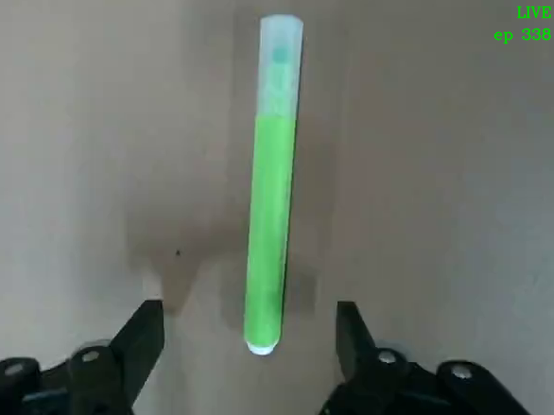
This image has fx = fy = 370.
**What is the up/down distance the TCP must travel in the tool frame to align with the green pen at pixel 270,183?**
5.6 centimetres up.

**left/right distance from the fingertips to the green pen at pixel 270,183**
0.8 centimetres to the right.

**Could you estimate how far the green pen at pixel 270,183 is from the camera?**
Approximately 14.5 centimetres.

